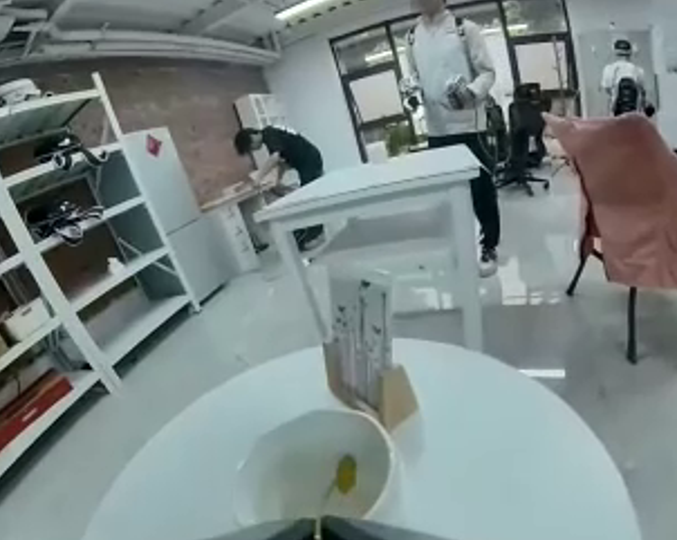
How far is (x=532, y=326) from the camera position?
131.8 cm

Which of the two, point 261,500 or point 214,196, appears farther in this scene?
point 214,196

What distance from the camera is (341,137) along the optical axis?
4.848 metres

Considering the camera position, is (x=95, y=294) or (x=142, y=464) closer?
(x=142, y=464)

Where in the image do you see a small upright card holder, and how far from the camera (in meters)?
(359,348), 0.301 meters

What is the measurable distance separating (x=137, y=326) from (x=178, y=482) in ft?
7.338

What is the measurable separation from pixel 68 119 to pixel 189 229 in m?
1.234

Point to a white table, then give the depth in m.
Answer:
(379, 202), 0.812 m

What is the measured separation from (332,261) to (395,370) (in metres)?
0.749

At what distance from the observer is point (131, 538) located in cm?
21.7

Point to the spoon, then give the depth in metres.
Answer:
[337,478], 0.207 metres

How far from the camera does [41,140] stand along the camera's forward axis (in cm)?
196.9

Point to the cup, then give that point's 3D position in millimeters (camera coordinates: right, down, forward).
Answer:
(272, 460), at (-44, 126, 197)

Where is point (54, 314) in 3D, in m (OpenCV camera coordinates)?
(-1.545, 0.165, 1.494)

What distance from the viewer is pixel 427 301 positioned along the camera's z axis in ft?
5.633

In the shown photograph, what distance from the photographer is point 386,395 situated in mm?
269

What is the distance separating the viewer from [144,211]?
2.244m

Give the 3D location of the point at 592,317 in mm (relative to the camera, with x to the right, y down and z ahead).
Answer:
(1090, 149, 1255)

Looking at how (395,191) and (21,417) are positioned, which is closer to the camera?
(395,191)

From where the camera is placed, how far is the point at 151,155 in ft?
7.461

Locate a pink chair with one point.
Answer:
(651, 211)

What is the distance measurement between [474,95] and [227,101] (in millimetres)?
3496
